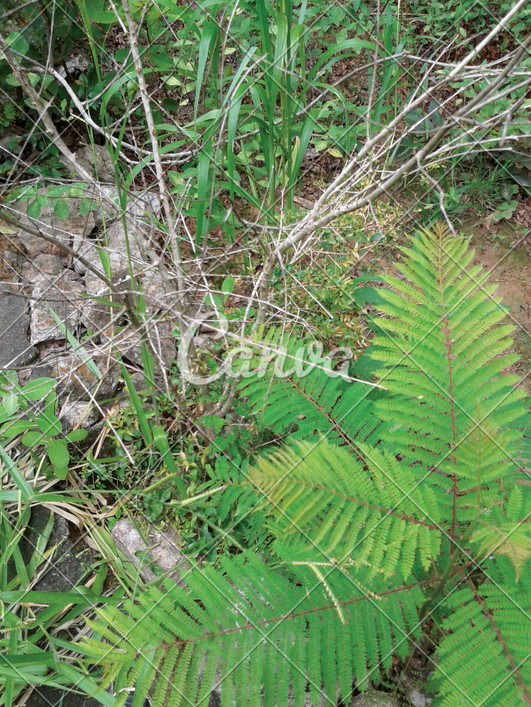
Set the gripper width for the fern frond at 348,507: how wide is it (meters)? Just about 0.149 m.
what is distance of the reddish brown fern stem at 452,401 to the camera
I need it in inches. I'd estimate 31.8 in.
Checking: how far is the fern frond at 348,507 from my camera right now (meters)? Roughly 0.719 m.
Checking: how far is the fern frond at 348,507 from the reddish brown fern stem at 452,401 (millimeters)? Around 214 mm.
